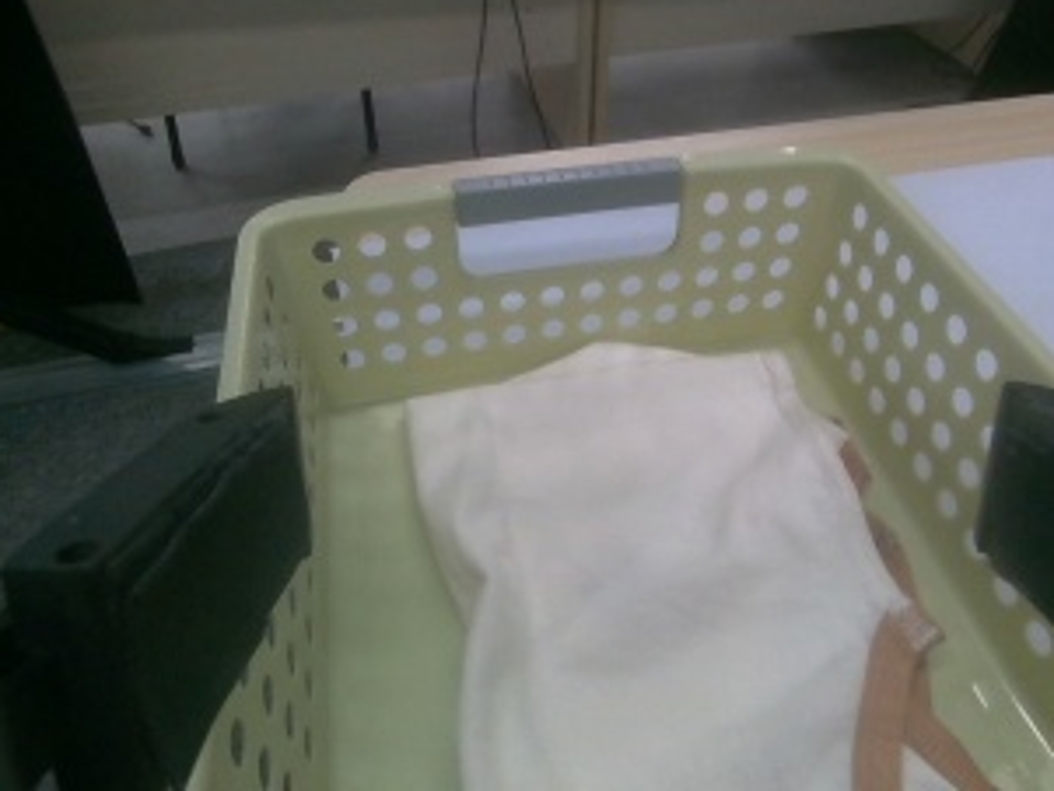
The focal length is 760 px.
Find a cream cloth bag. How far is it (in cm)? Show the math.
Pixel: (649, 530)
Opposite edges: (442, 567), (908, 567)
Span in pixels = 908 - 442 = 466 px
Physical span ≈ 14.3 cm
Depth = focal length * physical span / span in pixels = 760 * 14.3 / 466 = 23.3 cm
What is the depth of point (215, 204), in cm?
143.8
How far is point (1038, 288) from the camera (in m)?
0.350
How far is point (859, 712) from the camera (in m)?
0.198
